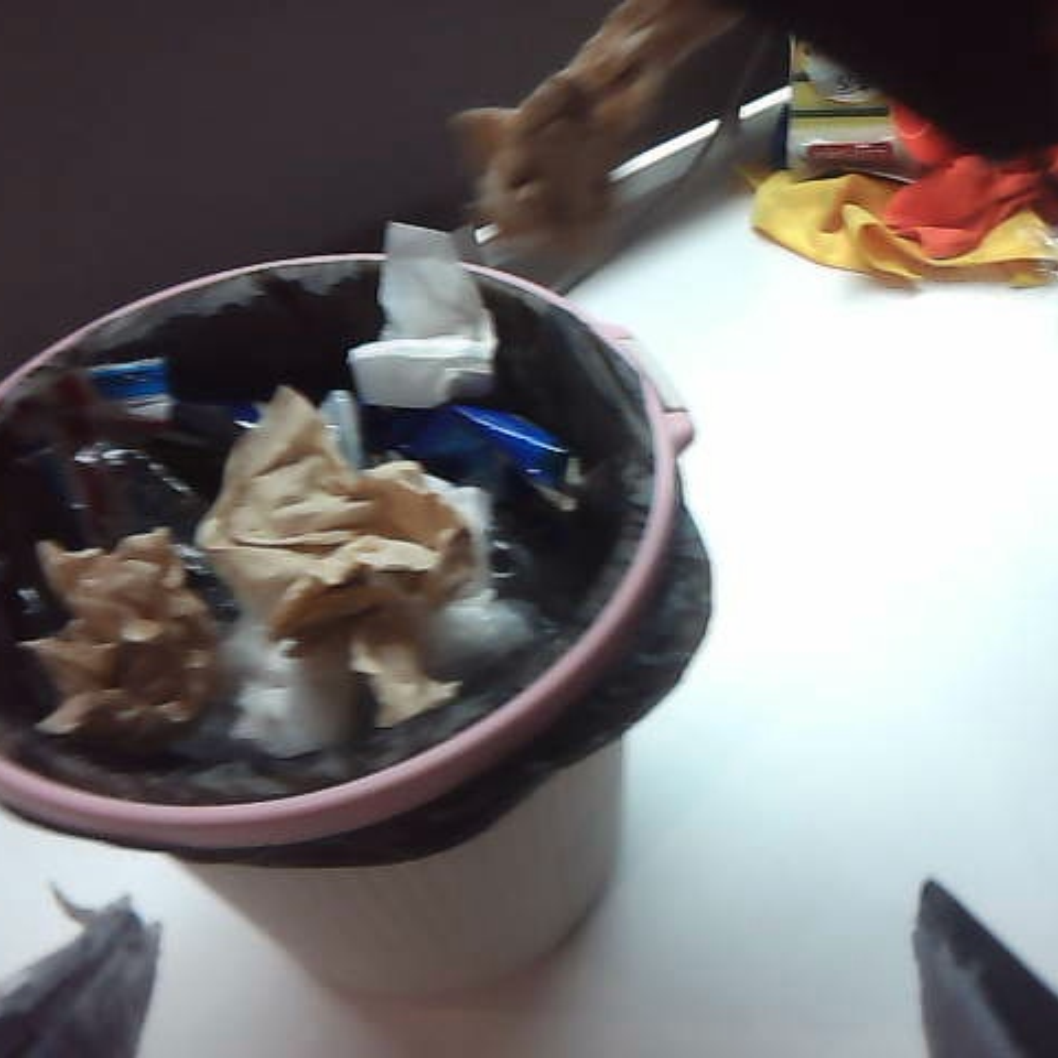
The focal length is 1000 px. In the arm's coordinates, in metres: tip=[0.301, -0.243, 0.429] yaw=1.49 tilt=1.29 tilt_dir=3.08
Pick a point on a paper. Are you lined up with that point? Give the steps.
Paper: at (131, 666)
Where the gripper would land if lowered vertically: below the image
Gap right in the image: about -0.136 m
Gap up in the image: about 0.129 m
Image right, in the arm's axes = (cos(yaw), sin(yaw)) = (cos(1.49), sin(1.49)) = (0.081, 0.997)
Image up, in the arm's axes = (-sin(yaw), cos(yaw)) = (-0.997, 0.081)
Move = gap right * image right + gap up * image up = -0.136 * (0.081, 0.997) + 0.129 * (-0.997, 0.081) = (-0.140, -0.125) m
Goal = tip + move = (0.301, -0.243) + (-0.140, -0.125) = (0.161, -0.368) m
Length of the move = sqrt((-0.140)^2 + (-0.125)^2) = 0.188 m
Lined up (within 0.02 m)? 0.188 >= 0.02, so no
